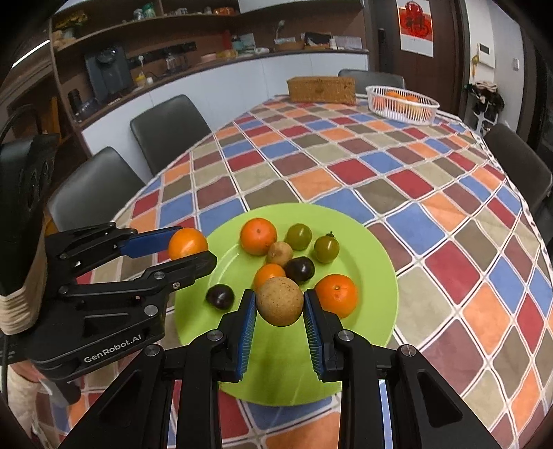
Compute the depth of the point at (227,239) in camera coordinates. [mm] 248 mm
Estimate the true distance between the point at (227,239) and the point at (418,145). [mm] 469 mm
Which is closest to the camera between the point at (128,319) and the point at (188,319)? the point at (128,319)
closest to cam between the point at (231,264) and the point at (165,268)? the point at (165,268)
